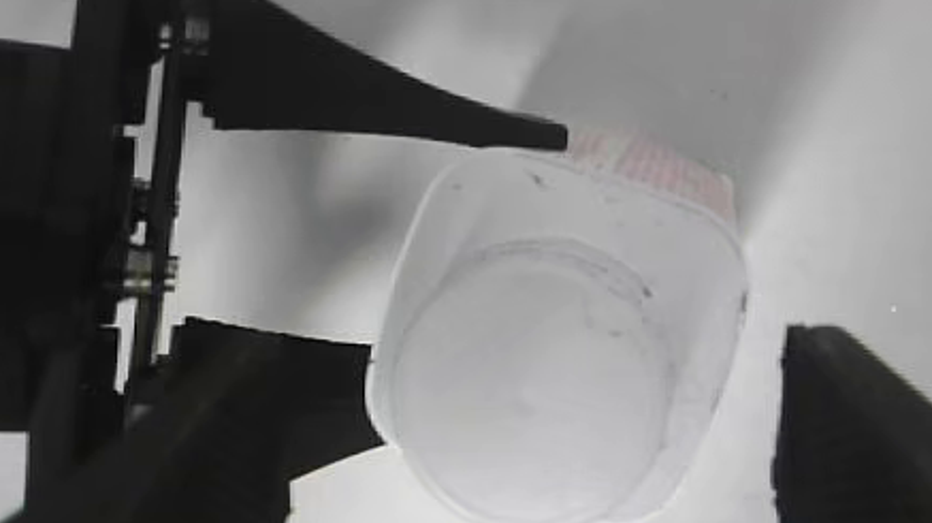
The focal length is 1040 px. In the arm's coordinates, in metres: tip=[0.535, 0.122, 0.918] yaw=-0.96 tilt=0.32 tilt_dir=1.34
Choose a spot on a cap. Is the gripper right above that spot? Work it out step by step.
Cap: at (529, 387)
Where the gripper would land: (570, 334)
Offset right in the picture ≈ -0.007 m
Offset up in the picture ≈ -0.008 m
Picture right, in the arm's axes = (cos(yaw), sin(yaw)) = (cos(-0.96), sin(-0.96)) = (0.574, -0.819)
Picture up, in the arm's axes = (-sin(yaw), cos(yaw)) = (0.819, 0.574)
Move = offset right × picture right + offset up × picture up = -0.007 × (0.574, -0.819) + (-0.008) × (0.819, 0.574) = (-0.011, 0.001) m
New position = tip + move = (0.535, 0.122) + (-0.011, 0.001) = (0.524, 0.123) m
Distance to move = √((-0.011)² + 0.001²) = 0.011 m
Lined up (within 0.02 m)? 0.011 < 0.02, so yes
